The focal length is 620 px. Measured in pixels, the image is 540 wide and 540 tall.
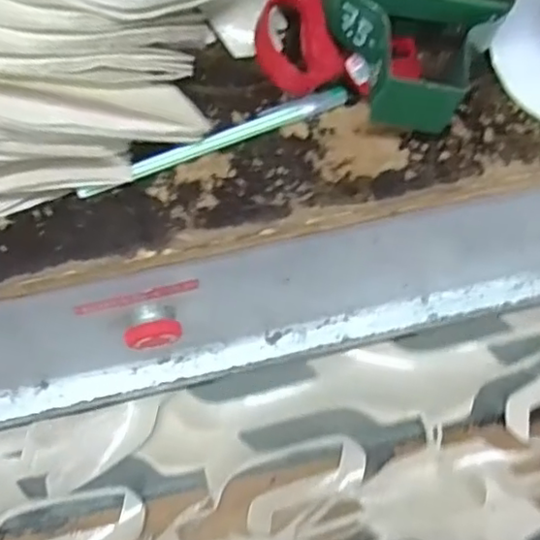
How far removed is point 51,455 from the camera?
1.778 ft

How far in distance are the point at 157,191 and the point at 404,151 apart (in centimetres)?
14.0

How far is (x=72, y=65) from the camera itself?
0.308 m

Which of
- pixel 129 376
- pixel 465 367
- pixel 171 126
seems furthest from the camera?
pixel 465 367

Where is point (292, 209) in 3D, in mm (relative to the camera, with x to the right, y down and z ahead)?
(12, -30, 345)

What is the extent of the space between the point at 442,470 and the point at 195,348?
25.9 centimetres

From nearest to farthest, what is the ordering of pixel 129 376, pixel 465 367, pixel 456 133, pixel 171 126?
pixel 171 126 → pixel 456 133 → pixel 129 376 → pixel 465 367

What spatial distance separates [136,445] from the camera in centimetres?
55.6

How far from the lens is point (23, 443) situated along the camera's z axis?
55.6 centimetres

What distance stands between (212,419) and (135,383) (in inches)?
3.70

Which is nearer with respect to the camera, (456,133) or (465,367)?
(456,133)

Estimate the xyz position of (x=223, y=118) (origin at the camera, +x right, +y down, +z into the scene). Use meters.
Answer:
(-0.027, -0.083, 0.369)

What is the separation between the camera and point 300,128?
36.7 centimetres

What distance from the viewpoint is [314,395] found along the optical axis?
0.597 meters

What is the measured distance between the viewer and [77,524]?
1.816ft

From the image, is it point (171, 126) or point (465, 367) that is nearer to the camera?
point (171, 126)

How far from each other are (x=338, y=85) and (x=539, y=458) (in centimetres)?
42.0

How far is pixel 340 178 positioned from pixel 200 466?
0.332 m

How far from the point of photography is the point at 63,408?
20.40 inches

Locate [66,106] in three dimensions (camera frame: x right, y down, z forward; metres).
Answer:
(-0.096, -0.074, 0.300)

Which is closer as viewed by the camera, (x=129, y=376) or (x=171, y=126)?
(x=171, y=126)

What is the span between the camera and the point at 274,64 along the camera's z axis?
1.160ft

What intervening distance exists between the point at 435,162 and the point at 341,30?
8.7 cm
